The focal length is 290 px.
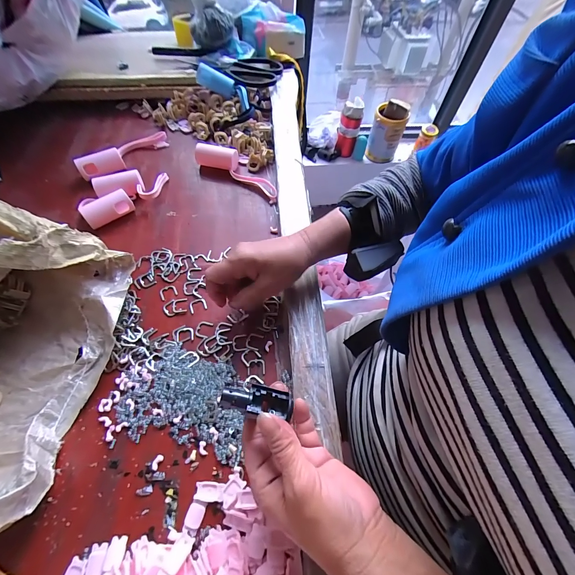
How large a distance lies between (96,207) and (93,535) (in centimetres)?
35.9

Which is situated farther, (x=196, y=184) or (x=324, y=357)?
(x=196, y=184)

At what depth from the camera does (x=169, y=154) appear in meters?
0.489

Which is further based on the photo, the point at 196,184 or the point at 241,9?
the point at 241,9

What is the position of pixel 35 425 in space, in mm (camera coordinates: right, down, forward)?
(-230, 126, 263)

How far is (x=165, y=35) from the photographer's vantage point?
0.740m

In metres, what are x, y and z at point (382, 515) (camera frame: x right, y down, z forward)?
(0.064, 0.153, 0.193)

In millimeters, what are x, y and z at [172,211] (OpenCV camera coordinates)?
(-167, -111, 420)

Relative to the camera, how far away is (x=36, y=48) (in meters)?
0.435

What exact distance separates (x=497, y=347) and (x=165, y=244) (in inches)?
14.73

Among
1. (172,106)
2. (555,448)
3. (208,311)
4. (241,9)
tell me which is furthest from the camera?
(241,9)

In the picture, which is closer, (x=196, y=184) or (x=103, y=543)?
(x=103, y=543)

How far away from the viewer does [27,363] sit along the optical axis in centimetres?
30.3

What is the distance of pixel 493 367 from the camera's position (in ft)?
0.477

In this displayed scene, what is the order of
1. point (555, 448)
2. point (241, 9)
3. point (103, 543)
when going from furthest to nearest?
point (241, 9) → point (103, 543) → point (555, 448)

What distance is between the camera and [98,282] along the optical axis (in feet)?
1.070

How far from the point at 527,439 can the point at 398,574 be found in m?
0.114

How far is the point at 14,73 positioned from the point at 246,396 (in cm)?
58.0

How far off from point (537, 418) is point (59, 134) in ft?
2.354

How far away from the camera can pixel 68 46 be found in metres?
0.486

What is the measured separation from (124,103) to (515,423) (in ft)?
2.299

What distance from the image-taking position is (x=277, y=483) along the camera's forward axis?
0.198 metres

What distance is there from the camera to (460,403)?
0.514ft
